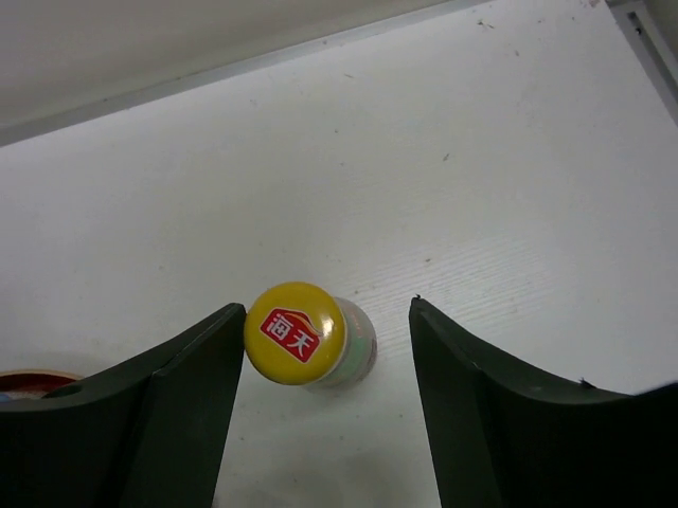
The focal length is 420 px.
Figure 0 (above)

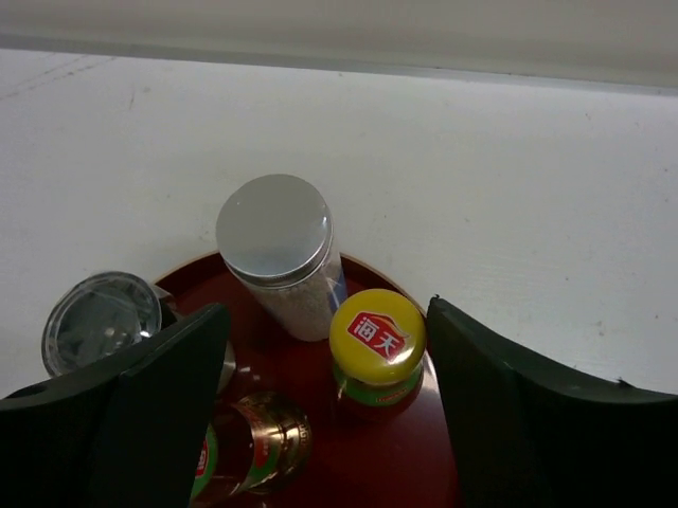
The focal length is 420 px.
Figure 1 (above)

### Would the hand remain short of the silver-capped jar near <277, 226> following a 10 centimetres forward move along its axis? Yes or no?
No

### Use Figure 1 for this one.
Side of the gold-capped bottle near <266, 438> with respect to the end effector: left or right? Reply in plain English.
Relative to the end effector, the gold-capped bottle near <266, 438> falls on the left.

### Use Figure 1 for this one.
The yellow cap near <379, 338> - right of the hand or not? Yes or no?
Yes

